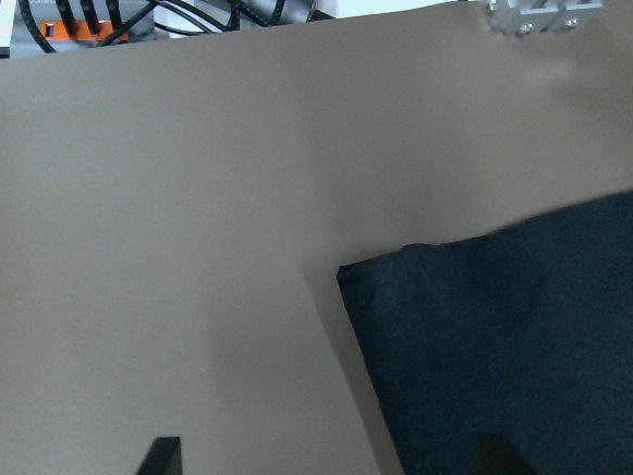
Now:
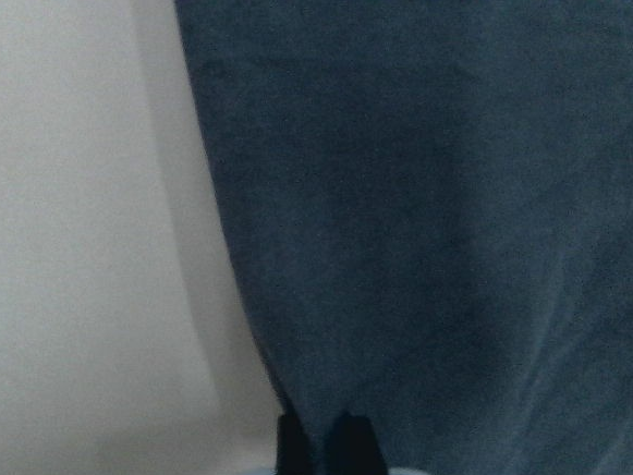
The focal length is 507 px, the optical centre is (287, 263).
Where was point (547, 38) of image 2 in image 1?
out of view
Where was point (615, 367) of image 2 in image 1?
out of view
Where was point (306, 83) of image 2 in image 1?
out of view
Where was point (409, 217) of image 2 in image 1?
out of view
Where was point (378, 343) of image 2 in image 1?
out of view
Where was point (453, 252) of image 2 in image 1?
out of view
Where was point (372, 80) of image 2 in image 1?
out of view
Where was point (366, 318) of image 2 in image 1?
out of view
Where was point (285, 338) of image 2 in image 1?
out of view
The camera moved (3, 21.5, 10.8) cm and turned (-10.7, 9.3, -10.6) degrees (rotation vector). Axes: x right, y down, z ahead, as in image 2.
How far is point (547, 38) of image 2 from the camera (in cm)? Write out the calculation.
In image 1: out of view, so can't triangulate
Depth ≈ 20.2 cm
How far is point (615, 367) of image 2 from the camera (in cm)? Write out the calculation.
In image 1: out of view, so can't triangulate
Depth ≈ 21.8 cm
